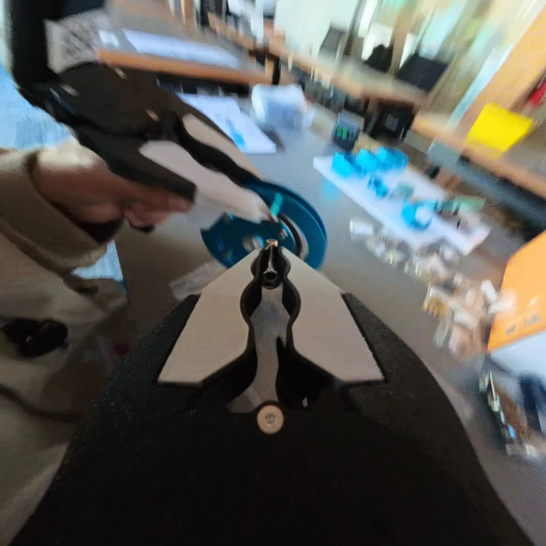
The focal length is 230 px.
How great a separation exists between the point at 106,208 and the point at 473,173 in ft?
4.694

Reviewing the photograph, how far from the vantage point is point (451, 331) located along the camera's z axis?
298 millimetres

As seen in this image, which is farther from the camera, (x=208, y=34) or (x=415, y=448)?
(x=208, y=34)

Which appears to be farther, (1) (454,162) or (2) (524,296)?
(1) (454,162)

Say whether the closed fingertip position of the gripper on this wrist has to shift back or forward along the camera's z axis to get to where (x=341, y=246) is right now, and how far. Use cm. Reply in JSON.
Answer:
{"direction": "forward", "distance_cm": 21.9}

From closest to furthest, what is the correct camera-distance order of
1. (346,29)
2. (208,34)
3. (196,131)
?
(196,131) → (208,34) → (346,29)

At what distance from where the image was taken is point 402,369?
0.066m

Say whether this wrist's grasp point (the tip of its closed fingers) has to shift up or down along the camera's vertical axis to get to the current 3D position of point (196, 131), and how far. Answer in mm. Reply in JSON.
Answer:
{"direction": "up", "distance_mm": 93}

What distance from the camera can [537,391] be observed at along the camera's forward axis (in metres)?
0.240

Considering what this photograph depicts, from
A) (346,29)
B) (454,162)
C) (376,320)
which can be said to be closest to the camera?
(376,320)

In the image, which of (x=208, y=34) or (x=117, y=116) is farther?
(x=208, y=34)

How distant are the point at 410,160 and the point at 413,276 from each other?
11.862 ft

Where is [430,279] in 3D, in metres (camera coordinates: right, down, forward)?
(0.245, 0.010, 0.357)

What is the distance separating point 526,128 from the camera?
1028 mm

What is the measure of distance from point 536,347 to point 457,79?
4600 mm

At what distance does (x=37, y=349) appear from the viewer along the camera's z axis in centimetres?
18.7

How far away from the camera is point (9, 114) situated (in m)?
1.755

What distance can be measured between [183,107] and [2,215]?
164mm

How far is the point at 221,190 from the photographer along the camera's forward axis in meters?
0.160

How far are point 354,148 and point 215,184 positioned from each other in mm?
685

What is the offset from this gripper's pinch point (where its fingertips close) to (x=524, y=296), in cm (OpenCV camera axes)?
(34.2, 4.7, 15.9)

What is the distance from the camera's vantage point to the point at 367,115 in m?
1.951

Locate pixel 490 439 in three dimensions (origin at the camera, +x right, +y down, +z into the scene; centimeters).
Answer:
(21.5, 16.4, 22.6)

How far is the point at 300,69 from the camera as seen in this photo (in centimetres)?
186.0

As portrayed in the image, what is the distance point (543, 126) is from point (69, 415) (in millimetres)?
4952

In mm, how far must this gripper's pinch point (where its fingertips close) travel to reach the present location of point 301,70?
2374

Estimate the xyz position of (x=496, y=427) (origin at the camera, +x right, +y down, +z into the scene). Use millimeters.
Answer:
(229, 158, 235)
